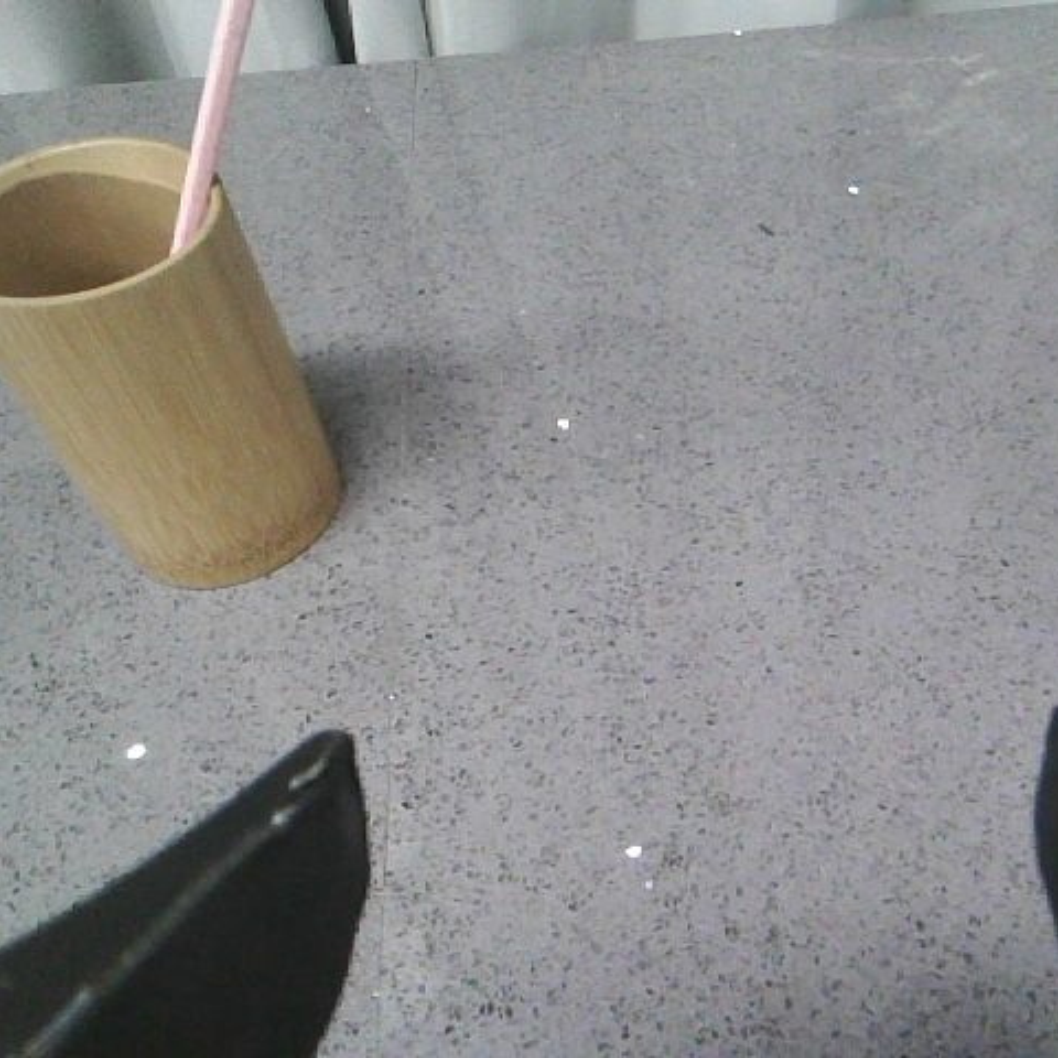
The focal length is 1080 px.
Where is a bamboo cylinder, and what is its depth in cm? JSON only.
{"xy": [150, 362], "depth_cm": 30.4}
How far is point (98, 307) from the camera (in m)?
0.286
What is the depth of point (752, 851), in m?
0.319
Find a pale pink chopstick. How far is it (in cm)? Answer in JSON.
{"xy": [208, 142], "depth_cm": 30.8}
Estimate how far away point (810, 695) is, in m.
0.353
